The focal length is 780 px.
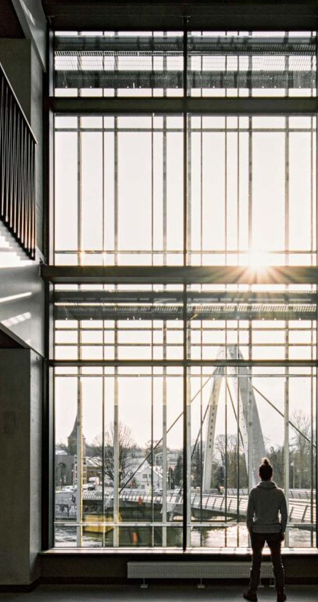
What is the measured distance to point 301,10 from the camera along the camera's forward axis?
37.1 ft

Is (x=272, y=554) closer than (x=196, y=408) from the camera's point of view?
Yes

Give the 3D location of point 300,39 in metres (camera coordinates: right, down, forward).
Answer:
(2.02, -3.71, 11.53)

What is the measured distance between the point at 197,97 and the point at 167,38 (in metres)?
1.00

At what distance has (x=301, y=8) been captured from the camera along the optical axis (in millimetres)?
11268

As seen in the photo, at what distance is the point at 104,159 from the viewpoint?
37.6 ft

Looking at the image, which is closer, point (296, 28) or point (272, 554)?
point (272, 554)

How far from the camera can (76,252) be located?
11254mm

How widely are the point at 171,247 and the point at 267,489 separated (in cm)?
388

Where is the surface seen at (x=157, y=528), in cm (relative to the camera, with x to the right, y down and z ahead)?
(-2, 313, 1055)

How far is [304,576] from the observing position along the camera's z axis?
10.1m

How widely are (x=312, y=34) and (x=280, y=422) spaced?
18.2 ft

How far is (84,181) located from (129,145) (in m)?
0.83

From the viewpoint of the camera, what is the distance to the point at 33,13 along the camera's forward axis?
10.6 m

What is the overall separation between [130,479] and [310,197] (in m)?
4.73

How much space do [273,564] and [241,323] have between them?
135 inches

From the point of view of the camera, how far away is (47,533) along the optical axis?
10515 millimetres

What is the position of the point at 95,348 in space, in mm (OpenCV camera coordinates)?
(-898, 672, 11040)

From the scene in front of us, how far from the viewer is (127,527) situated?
10585 mm

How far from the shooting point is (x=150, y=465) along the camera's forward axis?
10.7m

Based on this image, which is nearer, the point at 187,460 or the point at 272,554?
the point at 272,554
